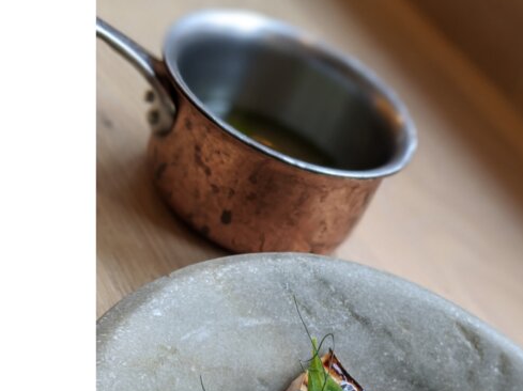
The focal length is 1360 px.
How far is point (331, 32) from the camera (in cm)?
80.1
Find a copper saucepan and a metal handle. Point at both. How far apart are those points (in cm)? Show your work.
Copper saucepan: at (266, 131), depth ≈ 62.7 cm
Metal handle: at (147, 71), depth ≈ 54.3 cm
Gap in the image plane ≈ 4.2 cm
Depth gap = 62.7 − 54.3 = 8.4 cm
Total distance = √(gap in the image plane² + depth gap²) = √(4.2² + 8.4²) = 9.4 cm
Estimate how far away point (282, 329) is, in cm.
50.8
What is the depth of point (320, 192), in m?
0.551
